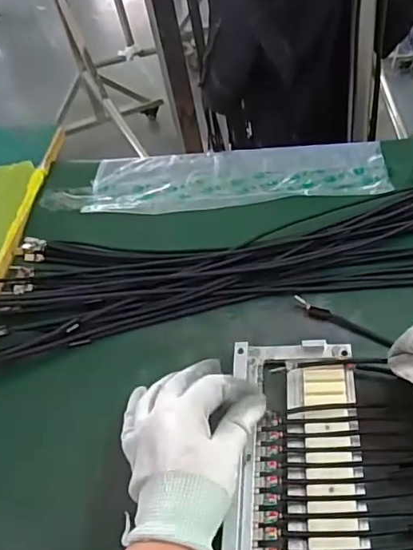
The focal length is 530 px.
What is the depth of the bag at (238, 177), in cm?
62.2
